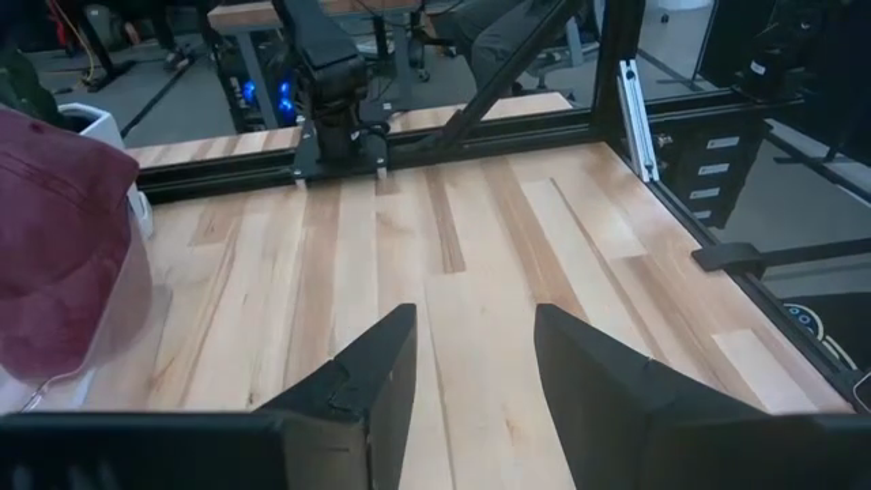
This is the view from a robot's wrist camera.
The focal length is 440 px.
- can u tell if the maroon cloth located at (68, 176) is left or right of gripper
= left
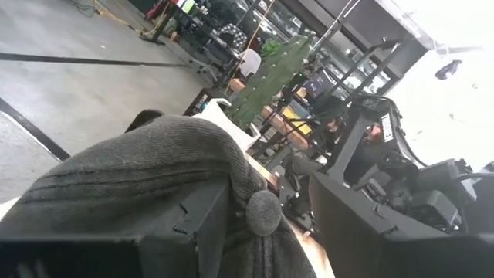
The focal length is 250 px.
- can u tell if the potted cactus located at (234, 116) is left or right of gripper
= left
